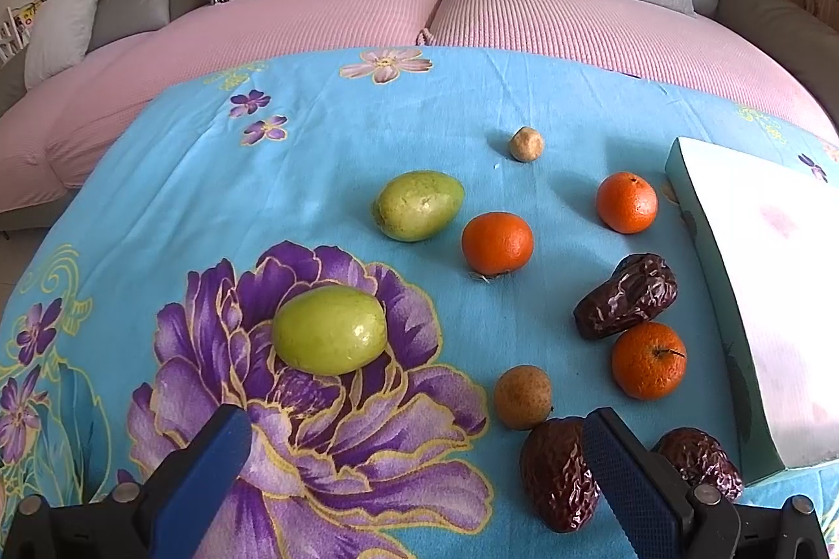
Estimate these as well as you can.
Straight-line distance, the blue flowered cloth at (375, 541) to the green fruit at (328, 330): 8.7 centimetres.
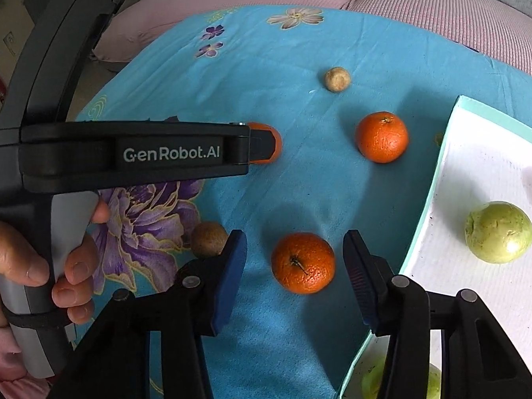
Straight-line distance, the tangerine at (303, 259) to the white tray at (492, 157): 17.4 centimetres.
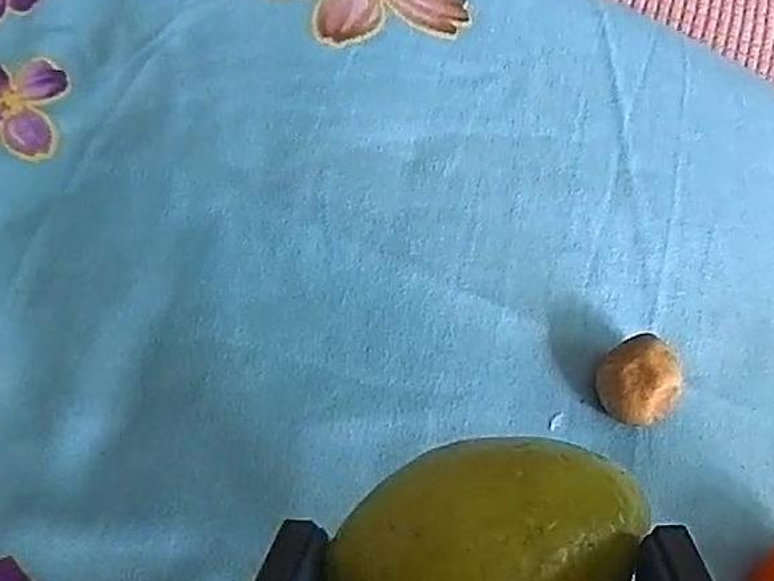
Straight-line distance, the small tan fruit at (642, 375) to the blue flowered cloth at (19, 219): 17.4 centimetres.
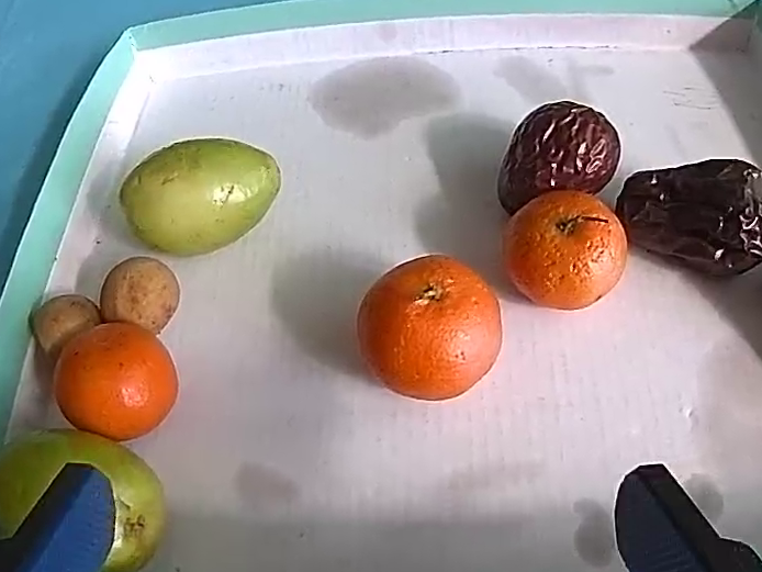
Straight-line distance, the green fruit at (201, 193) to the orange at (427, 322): 8.3 centimetres.
